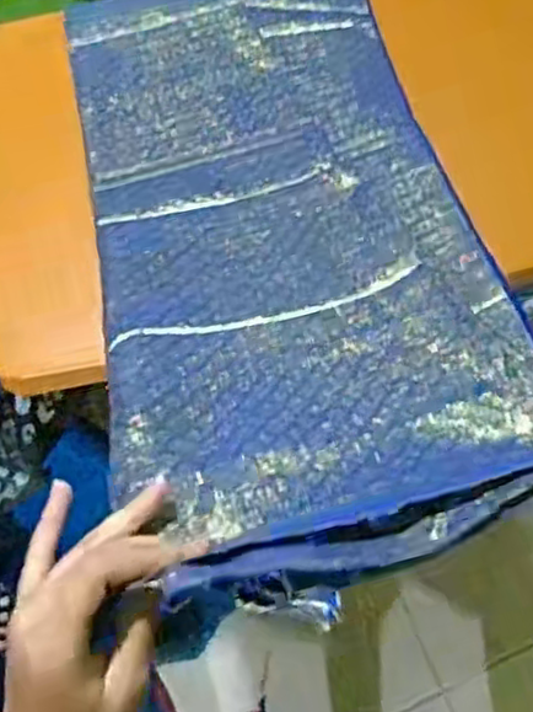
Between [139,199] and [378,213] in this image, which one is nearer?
[378,213]

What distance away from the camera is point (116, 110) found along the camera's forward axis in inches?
31.72

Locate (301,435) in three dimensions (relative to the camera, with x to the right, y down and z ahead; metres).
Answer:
(0.021, 0.044, 0.463)

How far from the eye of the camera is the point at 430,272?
55.8 cm

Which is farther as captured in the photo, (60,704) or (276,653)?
(276,653)

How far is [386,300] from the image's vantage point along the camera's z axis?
55.5 cm

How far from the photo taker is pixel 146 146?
2.521ft

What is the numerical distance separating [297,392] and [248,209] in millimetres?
235

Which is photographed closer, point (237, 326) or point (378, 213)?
point (237, 326)

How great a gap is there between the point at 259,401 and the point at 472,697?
96.9 centimetres

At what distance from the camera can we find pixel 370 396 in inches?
19.14

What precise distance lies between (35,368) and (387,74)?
454mm

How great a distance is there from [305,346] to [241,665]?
876 mm

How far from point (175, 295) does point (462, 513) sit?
0.302 metres

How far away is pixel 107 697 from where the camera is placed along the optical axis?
0.361m

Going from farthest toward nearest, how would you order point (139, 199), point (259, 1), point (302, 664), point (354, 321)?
point (302, 664) → point (259, 1) → point (139, 199) → point (354, 321)

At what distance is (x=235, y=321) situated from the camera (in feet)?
1.861

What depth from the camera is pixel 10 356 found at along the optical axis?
717 millimetres

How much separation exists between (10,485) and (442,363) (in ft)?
1.865

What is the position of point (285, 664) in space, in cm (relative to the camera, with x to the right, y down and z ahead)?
(3.2, 45.8, 127.7)

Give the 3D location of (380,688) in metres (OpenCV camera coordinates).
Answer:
(0.177, 0.496, 1.282)

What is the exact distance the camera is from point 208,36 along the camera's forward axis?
86.6 cm

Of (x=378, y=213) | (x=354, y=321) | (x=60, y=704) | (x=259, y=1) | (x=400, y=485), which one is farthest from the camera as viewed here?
(x=259, y=1)
